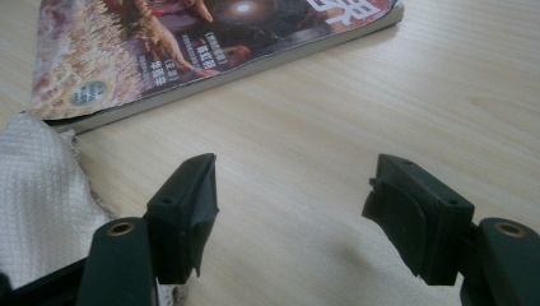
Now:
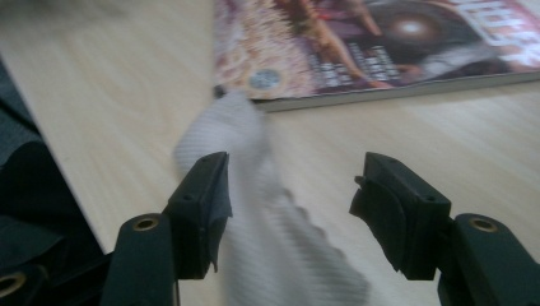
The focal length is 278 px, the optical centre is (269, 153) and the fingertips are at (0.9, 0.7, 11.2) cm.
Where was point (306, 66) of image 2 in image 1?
[134, 70]
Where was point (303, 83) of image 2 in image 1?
[130, 88]
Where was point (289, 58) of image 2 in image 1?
[118, 64]
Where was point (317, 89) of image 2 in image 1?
[143, 92]
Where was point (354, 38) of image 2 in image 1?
[187, 30]
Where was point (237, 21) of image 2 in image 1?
[64, 34]
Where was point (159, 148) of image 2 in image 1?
out of view
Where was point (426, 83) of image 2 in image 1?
[252, 61]
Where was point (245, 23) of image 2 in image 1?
[73, 35]
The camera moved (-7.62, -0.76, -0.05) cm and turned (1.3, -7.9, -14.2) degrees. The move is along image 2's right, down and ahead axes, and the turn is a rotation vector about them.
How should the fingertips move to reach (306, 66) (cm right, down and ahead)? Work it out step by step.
In image 1: (134, 70)
Lens distortion: small
With the camera's turn undone = (134, 70) rotated by (-1.3, 7.9, 14.2) degrees = (201, 56)
Parallax in x = 201 - 306 = -105 px
Pixels from centre = 201 - 269 = -68 px
Depth = (focal length × move right - pixels from centre × move ahead) / parallax = (278 × (-7.62) - (-68) × (-0.05)) / (-105) = (-2118.36 - 3.4) / (-105) = -2121.76 / (-105) = 20.2 cm
Right of the camera = (x - centre x) × depth / focal length = (306 - 269) × 20.2 / 278 = 2.7 cm
Down from the camera = (y - centre y) × depth / focal length = (66 - 153) × 20.2 / 278 = -6.3 cm
From the fingertips = (right, down, depth) - fingertips = (2.7, -6.3, 20.2) - (0.9, 0.7, 11.2) = (1.8, -7.0, 9.0) cm
If I closed now, would that point be between the fingertips? no
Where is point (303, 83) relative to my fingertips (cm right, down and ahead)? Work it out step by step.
In image 1: (130, 88)
Lens distortion: small
With the camera's turn undone = (130, 88) rotated by (-1.3, 7.9, 14.2) degrees = (193, 72)
Parallax in x = 193 - 303 = -110 px
Pixels from centre = 193 - 269 = -76 px
Depth = (focal length × move right - pixels from centre × move ahead) / parallax = (278 × (-7.62) - (-76) × (-0.05)) / (-110) = (-2118.36 - 3.8) / (-110) = -2122.16 / (-110) = 19.3 cm
Right of the camera = (x - centre x) × depth / focal length = (303 - 269) × 19.3 / 278 = 2.4 cm
Down from the camera = (y - centre y) × depth / focal length = (83 - 153) × 19.3 / 278 = -4.9 cm
From the fingertips = (right, down, depth) - fingertips = (2.4, -4.9, 19.3) - (0.9, 0.7, 11.2) = (1.5, -5.6, 8.1) cm
If I closed now, would that point be between the fingertips? no
